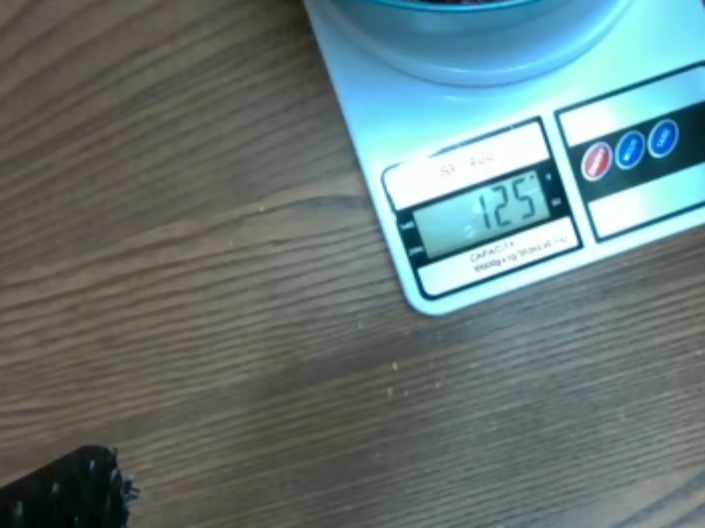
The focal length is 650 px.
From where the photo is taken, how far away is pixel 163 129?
0.964 feet

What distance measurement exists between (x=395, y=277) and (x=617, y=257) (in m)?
0.095

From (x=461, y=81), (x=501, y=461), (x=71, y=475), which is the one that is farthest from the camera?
(x=501, y=461)

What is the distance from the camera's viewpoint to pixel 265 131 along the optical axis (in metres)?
0.288

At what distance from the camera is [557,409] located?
265 mm

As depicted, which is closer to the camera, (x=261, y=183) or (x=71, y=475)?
(x=71, y=475)

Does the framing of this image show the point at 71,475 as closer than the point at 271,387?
Yes

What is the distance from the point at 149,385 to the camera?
289 mm

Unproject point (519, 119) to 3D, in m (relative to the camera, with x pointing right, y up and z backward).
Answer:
(0.066, 0.058, -0.251)

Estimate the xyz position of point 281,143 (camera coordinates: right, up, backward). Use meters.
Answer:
(-0.030, 0.052, -0.287)

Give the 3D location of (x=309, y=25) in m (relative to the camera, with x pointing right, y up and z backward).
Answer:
(-0.018, 0.104, -0.287)

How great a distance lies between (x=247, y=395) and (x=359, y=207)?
0.092 meters

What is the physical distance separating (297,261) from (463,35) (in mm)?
116

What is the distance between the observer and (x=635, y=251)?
0.263m

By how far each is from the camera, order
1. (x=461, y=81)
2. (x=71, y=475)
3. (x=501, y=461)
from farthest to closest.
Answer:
1. (x=501, y=461)
2. (x=461, y=81)
3. (x=71, y=475)

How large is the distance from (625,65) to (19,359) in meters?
0.281

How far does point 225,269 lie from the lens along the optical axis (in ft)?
0.942

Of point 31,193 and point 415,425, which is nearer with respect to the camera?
point 415,425

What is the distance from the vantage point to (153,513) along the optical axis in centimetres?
28.6

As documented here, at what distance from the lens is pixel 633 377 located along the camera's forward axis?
26.1 cm

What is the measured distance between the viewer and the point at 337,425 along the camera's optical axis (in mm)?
277

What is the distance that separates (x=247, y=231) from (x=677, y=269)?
18.4 centimetres

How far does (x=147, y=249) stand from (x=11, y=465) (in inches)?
4.22
